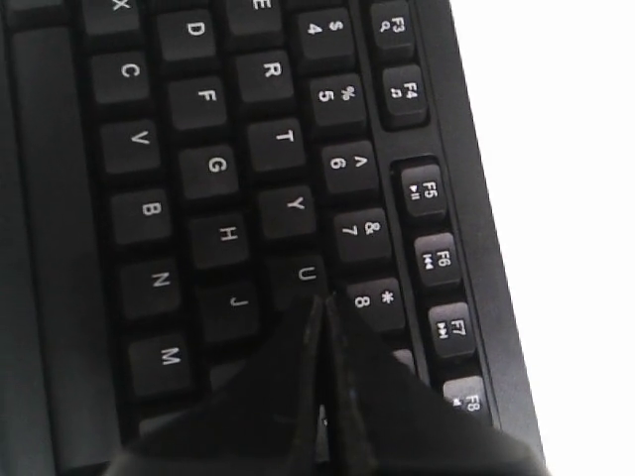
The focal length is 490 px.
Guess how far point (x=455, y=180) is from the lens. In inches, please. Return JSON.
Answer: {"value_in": 5.4}
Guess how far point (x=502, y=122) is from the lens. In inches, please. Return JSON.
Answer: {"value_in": 6.5}
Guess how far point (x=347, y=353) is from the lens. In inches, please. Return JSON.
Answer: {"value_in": 3.4}
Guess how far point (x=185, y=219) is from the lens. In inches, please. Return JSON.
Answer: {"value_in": 5.1}
